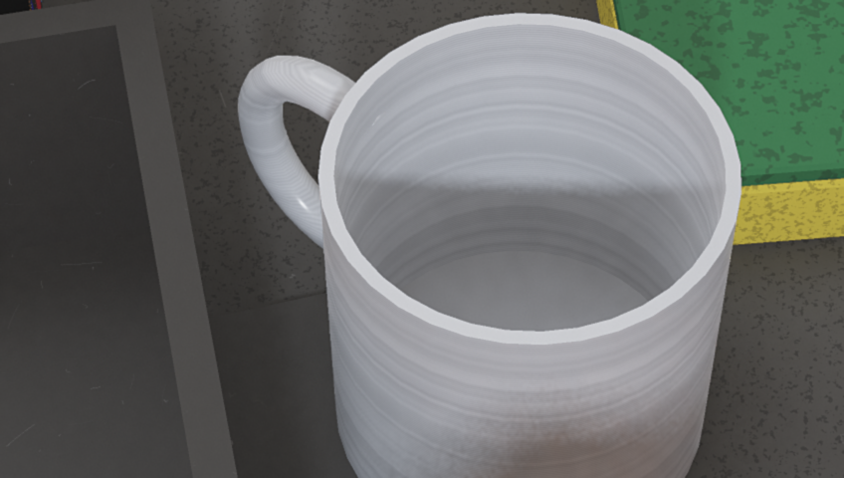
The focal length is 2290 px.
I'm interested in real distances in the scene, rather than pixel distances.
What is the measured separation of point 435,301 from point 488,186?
31mm

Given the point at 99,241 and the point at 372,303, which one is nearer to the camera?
the point at 372,303

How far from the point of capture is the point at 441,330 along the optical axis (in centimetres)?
43.4

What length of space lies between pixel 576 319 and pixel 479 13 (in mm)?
103

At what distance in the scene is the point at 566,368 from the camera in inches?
17.25

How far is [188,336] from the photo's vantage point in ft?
1.46

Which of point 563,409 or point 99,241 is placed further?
point 99,241

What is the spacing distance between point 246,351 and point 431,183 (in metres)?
0.06

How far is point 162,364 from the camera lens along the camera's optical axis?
52.8cm

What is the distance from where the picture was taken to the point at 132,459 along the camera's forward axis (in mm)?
512

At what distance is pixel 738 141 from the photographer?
531 millimetres

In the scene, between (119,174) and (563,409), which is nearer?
(563,409)

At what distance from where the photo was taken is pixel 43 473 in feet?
1.68

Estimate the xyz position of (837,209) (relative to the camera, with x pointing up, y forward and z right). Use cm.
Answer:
(0.7, 54.0, 9.8)

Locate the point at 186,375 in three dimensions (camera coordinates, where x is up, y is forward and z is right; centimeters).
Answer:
(-2.6, 44.0, -4.5)

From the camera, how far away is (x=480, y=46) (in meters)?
0.48

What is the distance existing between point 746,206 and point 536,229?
1.95 inches
